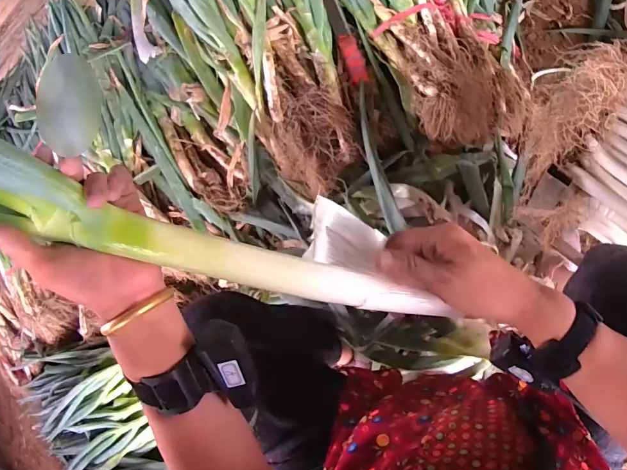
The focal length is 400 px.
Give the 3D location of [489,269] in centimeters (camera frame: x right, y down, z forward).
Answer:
(12.3, 2.5, 25.7)

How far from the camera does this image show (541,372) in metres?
0.284

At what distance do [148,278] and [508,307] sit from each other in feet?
0.843

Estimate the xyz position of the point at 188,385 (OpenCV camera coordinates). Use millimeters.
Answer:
(-97, 110, 269)

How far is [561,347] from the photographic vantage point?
0.243m

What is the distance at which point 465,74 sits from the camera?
660 mm

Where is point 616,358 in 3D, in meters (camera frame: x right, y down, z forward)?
(0.218, 0.096, 0.217)

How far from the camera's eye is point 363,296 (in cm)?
28.3

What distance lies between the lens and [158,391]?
0.256 meters

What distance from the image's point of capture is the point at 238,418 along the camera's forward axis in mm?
307

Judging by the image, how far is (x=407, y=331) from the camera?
0.716 metres

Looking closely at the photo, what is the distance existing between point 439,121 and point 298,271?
54.4 centimetres

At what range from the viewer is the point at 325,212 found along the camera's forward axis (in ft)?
1.067

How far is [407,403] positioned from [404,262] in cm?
25.6

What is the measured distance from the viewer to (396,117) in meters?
0.743
